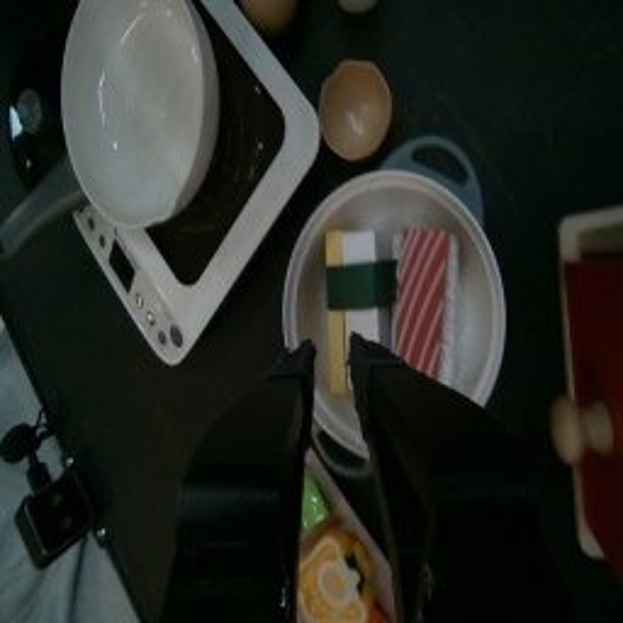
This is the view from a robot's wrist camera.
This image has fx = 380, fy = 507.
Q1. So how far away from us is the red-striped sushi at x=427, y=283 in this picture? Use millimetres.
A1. 221

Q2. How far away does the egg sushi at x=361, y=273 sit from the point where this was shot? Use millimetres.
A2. 225

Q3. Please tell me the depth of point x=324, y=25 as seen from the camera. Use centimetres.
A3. 27.9

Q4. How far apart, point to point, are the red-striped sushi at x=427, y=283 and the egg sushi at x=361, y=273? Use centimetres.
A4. 3.8

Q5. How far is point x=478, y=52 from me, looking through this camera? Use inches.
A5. 9.7

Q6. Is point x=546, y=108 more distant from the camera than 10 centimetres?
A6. yes

